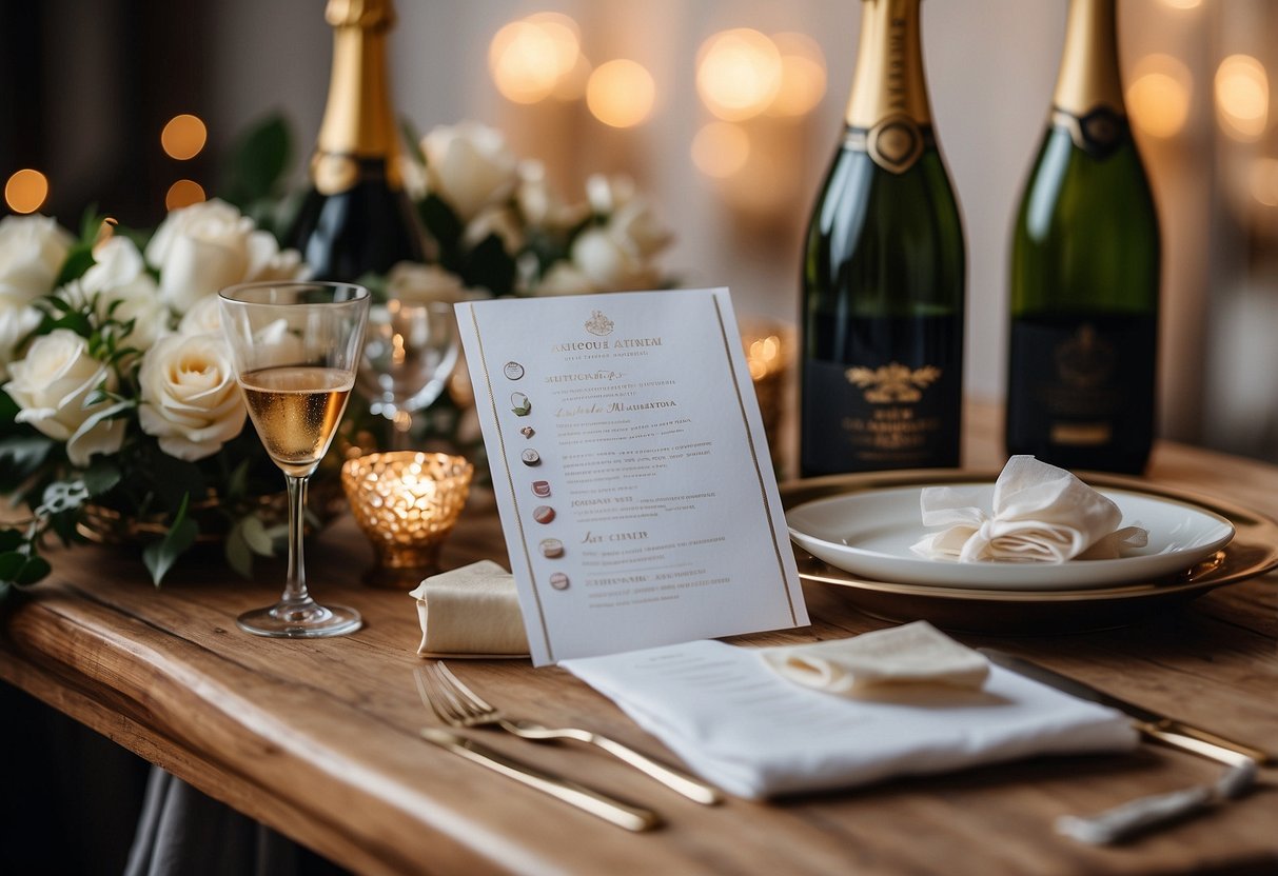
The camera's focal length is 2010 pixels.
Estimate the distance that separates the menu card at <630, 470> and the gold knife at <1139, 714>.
251 millimeters
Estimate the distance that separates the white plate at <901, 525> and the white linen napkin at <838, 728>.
258 millimeters
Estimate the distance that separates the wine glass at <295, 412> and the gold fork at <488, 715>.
183 millimeters
